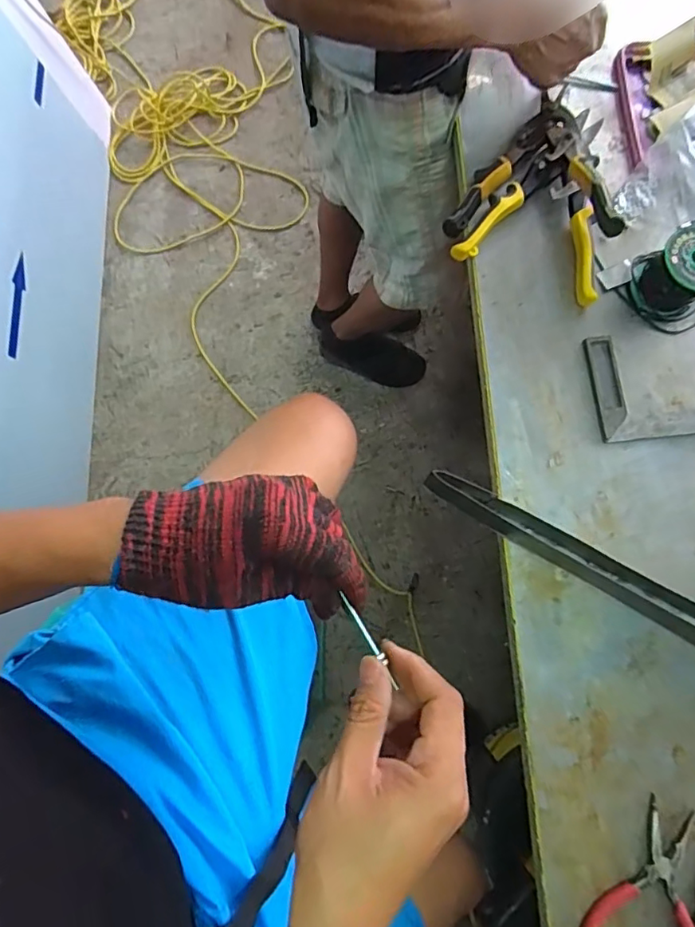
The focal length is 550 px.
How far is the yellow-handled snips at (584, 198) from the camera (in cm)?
58.7
